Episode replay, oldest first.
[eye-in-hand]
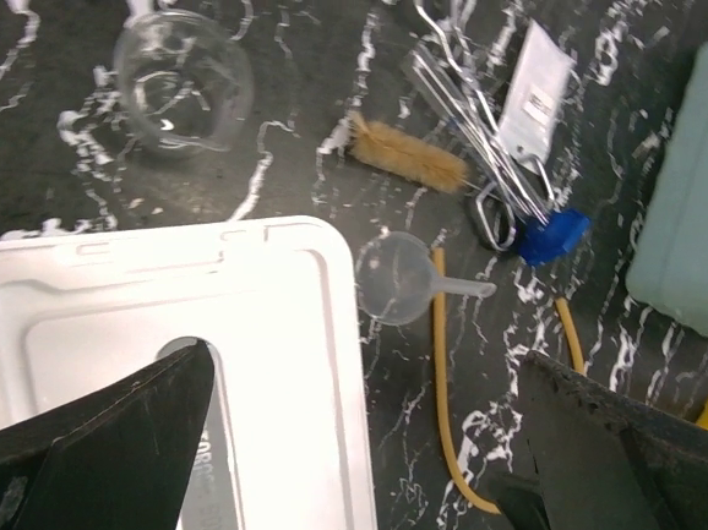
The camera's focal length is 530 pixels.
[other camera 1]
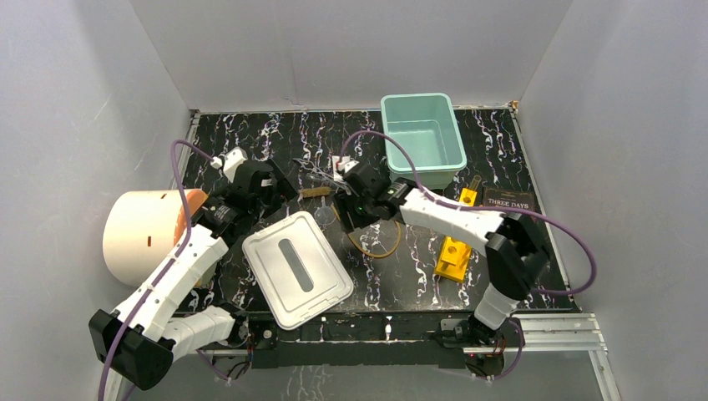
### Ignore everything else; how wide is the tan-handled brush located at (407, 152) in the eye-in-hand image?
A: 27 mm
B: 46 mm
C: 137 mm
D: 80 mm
A: 27 mm

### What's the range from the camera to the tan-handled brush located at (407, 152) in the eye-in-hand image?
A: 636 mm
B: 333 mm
B: 333 mm

